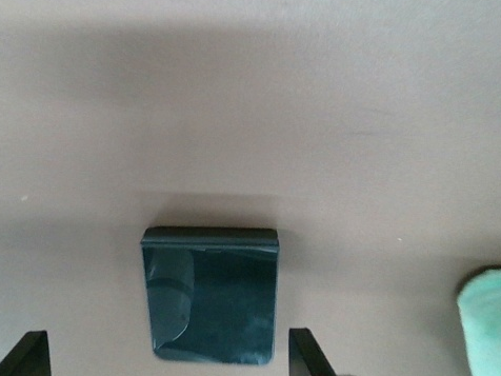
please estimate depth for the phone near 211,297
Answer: Estimated at 22.4 cm.
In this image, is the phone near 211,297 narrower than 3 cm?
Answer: no
